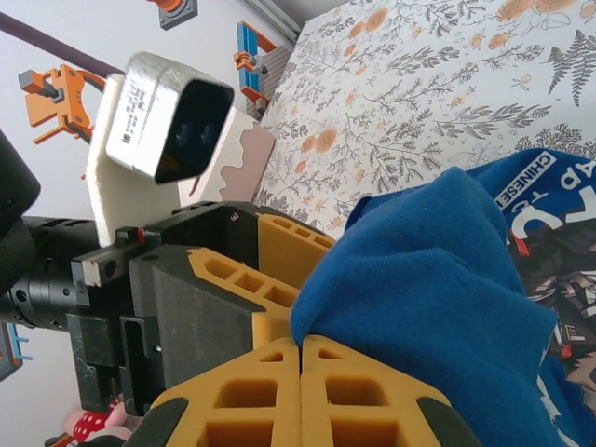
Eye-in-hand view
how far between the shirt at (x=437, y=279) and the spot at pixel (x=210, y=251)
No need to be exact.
8 cm
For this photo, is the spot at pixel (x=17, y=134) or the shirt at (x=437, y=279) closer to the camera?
The shirt at (x=437, y=279)
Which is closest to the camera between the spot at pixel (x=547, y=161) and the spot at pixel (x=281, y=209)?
The spot at pixel (x=547, y=161)
